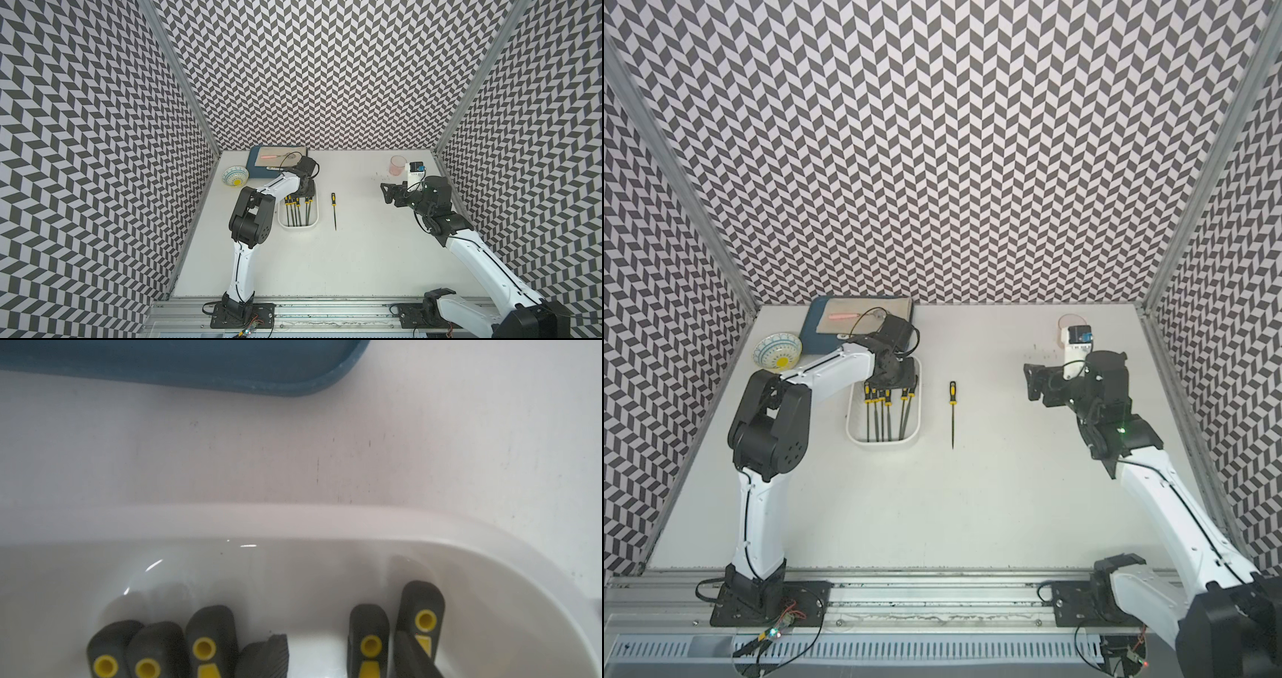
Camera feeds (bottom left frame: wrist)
Operator: What direction, left or right, puts the gripper in line with the single handle at (x=369, y=646)? Tell me briefly.
Robot: Going by the photo, right.
